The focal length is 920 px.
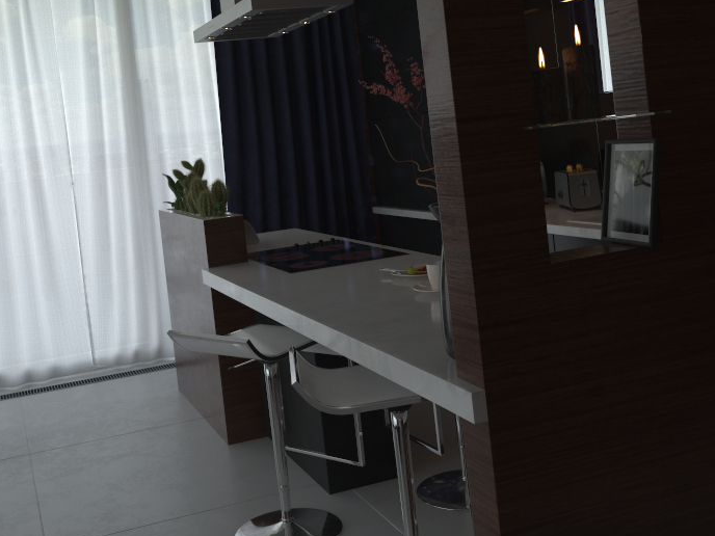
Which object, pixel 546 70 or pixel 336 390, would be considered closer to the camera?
pixel 546 70

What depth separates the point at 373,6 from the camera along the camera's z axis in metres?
5.51

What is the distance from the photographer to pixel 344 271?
3.43 meters

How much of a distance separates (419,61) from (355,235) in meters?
1.39

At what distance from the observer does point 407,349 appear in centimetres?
220

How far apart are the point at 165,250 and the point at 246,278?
1.40 metres

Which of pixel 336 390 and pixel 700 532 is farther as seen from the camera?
pixel 336 390

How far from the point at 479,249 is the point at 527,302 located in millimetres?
150

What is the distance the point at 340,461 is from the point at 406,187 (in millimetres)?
2435

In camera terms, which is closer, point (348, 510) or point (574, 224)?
point (348, 510)

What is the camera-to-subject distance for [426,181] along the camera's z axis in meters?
5.26

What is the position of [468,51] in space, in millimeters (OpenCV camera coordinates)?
(214, -416, 1748)

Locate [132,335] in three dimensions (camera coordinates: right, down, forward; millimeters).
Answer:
(-1360, 404, 5568)

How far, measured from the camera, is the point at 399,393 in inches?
90.2

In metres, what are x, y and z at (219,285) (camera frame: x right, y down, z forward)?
(-0.54, 0.07, 3.62)

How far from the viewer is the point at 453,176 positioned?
1.80 meters

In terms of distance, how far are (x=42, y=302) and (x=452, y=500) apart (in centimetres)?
308

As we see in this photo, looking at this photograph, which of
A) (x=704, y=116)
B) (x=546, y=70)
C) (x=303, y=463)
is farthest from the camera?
(x=303, y=463)

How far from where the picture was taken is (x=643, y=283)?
195 cm

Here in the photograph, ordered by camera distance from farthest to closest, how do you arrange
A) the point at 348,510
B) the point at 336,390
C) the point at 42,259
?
the point at 42,259 → the point at 348,510 → the point at 336,390

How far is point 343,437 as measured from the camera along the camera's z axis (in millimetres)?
3392

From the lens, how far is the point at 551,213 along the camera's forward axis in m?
4.59

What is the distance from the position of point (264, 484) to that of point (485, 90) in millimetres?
2191
